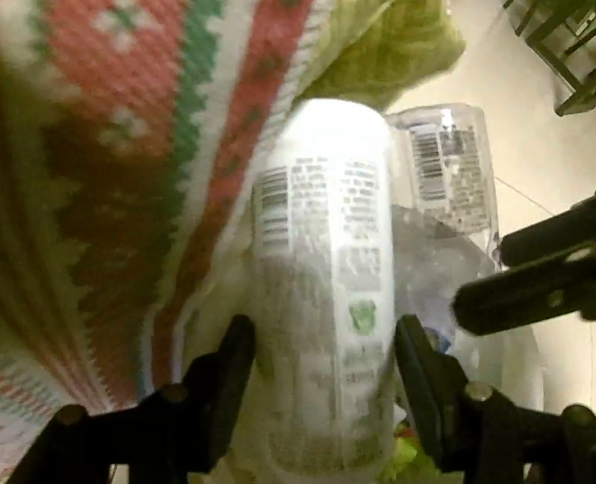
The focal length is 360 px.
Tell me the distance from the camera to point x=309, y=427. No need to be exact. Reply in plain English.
The depth of point x=309, y=427 is 98mm.
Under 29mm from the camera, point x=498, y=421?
no
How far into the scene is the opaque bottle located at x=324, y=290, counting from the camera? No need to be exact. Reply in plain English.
From the lens, the opaque bottle located at x=324, y=290 is about 97mm away.
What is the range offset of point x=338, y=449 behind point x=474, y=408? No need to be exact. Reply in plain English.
The depth of point x=338, y=449 minus the depth of point x=474, y=408 comes out to 27mm.
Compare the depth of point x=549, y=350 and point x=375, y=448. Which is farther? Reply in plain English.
When point x=549, y=350 and point x=375, y=448 are compared by camera distance, the farther is point x=549, y=350.
